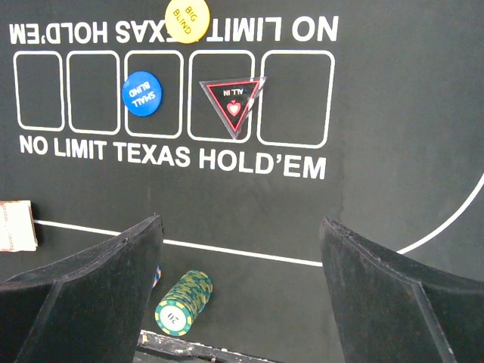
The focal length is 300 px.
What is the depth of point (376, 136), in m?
0.289
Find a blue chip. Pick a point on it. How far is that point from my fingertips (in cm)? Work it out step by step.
Where the fingertips would meet: at (239, 224), depth ≈ 14.9 cm
Blue chip: at (141, 87), depth ≈ 33.2 cm
Forward = object depth − fingertip depth = 33.2 − 14.9 = 18.3 cm
Right of the fingertips ≈ -11.2 cm
Down from the fingertips ≈ -12.9 cm
Straight-line distance = √(forward² + right² + down²) = √(18.3² + (-11.2)² + (-12.9)²) = 25.0 cm
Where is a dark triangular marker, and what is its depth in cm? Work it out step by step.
Pixel: (232, 97)
Opposite edges: (232, 79), (237, 137)
Size in pixels = √((237 − 232)² + (137 − 79)²) = 58 px
Physical size ≈ 6.0 cm
Distance from the camera = focal length × physical size ÷ size in pixels = 300 × 6.0 ÷ 58 = 31.0 cm
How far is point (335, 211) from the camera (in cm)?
31.0
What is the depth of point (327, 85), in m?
0.291
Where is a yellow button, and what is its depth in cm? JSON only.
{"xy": [187, 17], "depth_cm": 30.8}
